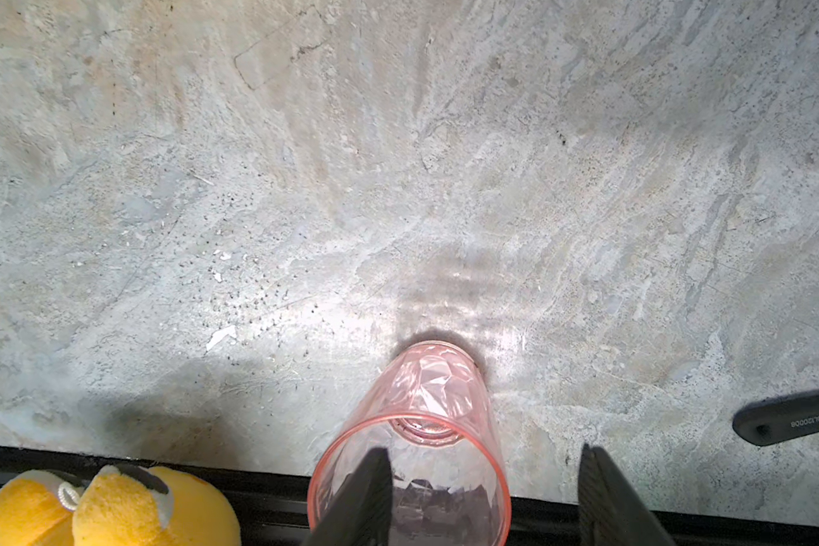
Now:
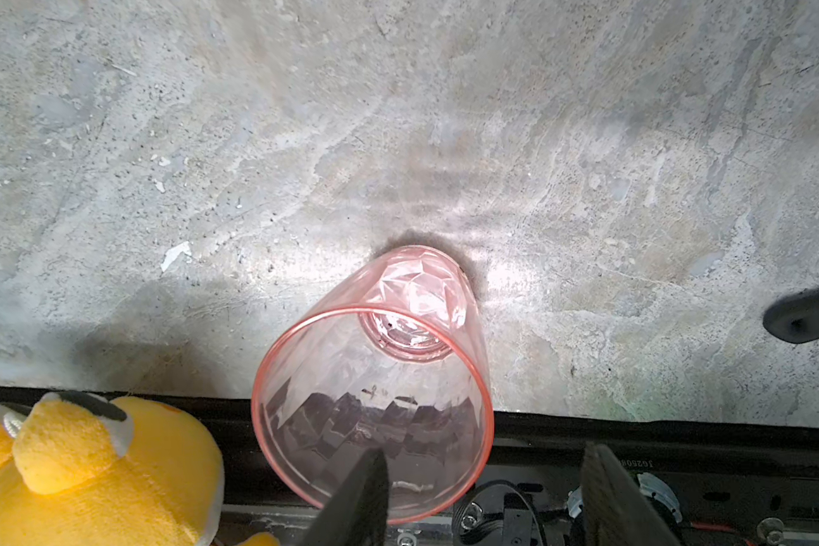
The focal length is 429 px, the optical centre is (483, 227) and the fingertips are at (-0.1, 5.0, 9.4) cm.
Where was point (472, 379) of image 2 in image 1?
[490, 470]
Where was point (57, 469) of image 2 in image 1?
[111, 539]
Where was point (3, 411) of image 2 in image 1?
[56, 480]
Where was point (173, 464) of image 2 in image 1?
[203, 536]
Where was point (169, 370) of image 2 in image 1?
[197, 441]
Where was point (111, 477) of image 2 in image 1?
out of view
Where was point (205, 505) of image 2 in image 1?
out of view
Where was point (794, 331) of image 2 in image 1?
[759, 435]
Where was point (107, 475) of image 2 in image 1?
out of view
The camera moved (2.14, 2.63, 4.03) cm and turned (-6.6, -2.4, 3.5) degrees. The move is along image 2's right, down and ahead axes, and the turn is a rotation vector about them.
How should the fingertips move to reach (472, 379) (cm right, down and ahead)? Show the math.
In image 1: (490, 470)
Lens distortion: small
With the camera's turn undone = (490, 470) rotated by (6.6, 2.4, -3.5) degrees = (520, 408)
Shift in x = 520 - 472 = 48 px
Pixels from centre = 520 - 483 = 37 px
Depth = (focal length · move right - pixels from centre · move ahead) / shift = (429 · 2.14 - 37 · 4.03) / 48 = (918.06 - 149.11) / 48 = 768.95 / 48 = 16.0 cm
Right of the camera ≈ -0.4 cm
Down from the camera ≈ 5.3 cm
Offset = (right, down, depth) - fingertips = (-0.4, 5.3, 16.0) - (-0.1, 5.0, 9.4) = (-0.3, 0.3, 6.6) cm
Would the fingertips close on that exact spot? no
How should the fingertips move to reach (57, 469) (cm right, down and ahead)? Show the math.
In image 1: (111, 539)
Lens distortion: small
With the camera's turn undone = (111, 539) rotated by (6.6, 2.4, -3.5) degrees = (183, 479)
Shift in x = 183 - 57 = 126 px
Pixels from centre = 183 - 483 = -300 px
Depth = (focal length · move right - pixels from centre · move ahead) / shift = (429 · 2.14 - (-300) · 4.03) / 126 = (918.06 - (-1209)) / 126 = 2127.06 / 126 = 16.9 cm
Right of the camera ≈ -16.9 cm
Down from the camera ≈ 8.9 cm
Offset = (right, down, depth) - fingertips = (-16.9, 8.9, 16.9) - (-0.1, 5.0, 9.4) = (-16.8, 3.9, 7.5) cm
Would the fingertips close on that exact spot? no
